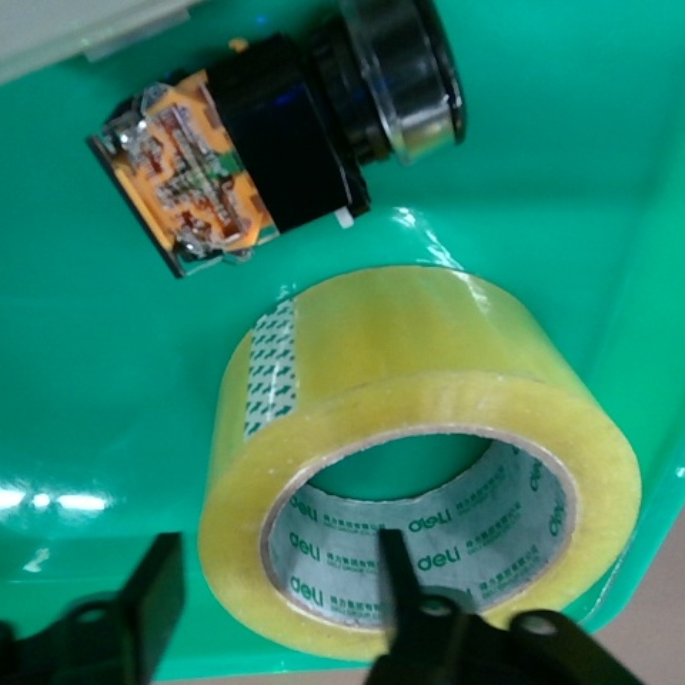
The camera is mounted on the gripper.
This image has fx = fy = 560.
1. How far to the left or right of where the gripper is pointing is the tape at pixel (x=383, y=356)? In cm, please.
right by 2.5 centimetres
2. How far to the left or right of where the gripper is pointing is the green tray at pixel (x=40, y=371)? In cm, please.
left by 6.9 centimetres
